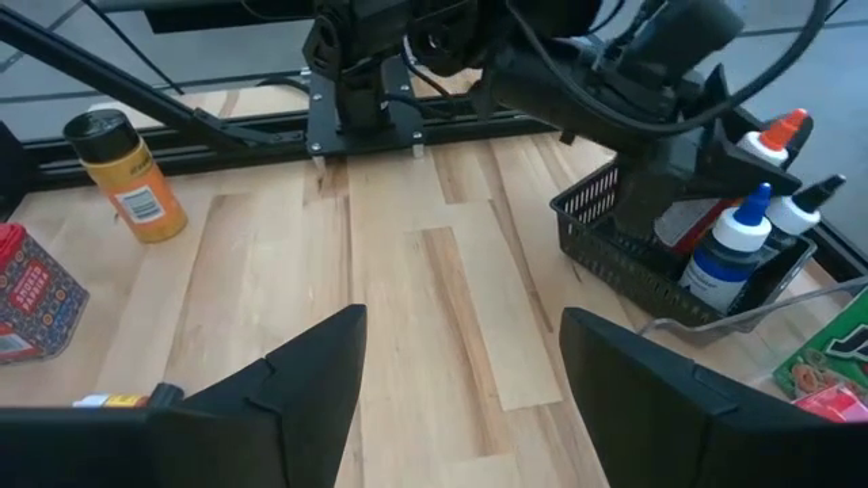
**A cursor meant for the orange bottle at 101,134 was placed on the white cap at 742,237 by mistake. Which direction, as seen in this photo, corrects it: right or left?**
left

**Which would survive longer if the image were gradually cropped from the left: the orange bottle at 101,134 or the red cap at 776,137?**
the red cap

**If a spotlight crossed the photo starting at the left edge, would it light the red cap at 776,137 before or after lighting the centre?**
after

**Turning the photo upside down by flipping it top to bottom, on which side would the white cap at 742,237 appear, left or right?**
right

